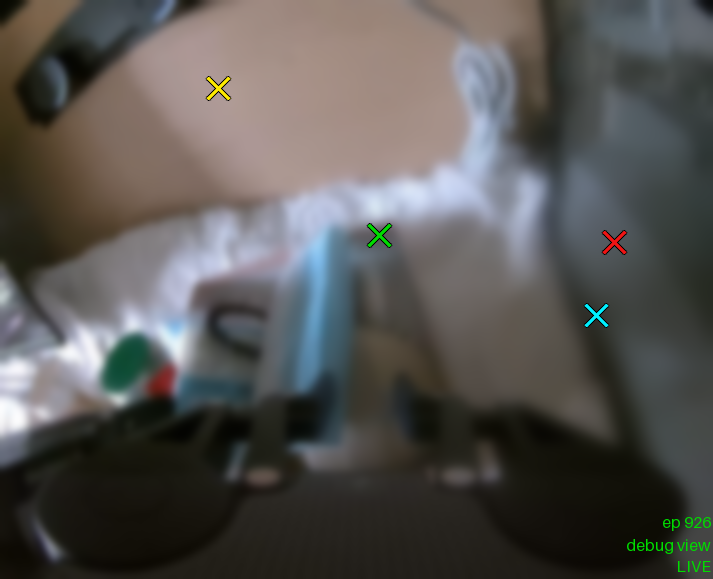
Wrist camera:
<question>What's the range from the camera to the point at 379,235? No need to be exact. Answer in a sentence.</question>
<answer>The photo places the point at 379,235 at a depth of 256 millimeters.</answer>
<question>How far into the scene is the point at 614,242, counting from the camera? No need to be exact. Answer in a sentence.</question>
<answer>The point at 614,242 sits 157 millimeters from the camera.</answer>
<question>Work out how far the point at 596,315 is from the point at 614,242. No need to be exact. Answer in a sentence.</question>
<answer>The Euclidean distance from the point at 596,315 to the point at 614,242 measures 57 millimeters.</answer>
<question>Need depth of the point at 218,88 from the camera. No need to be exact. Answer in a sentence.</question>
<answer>The camera's distance to the point at 218,88 comes out to 227 millimeters.</answer>
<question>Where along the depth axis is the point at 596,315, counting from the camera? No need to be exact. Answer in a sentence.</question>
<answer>The estimated depth of the point at 596,315 from the camera is 190 millimeters.</answer>
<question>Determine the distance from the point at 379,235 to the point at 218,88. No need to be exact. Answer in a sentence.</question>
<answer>The straight-line distance between the point at 379,235 and the point at 218,88 is 197 millimeters.</answer>
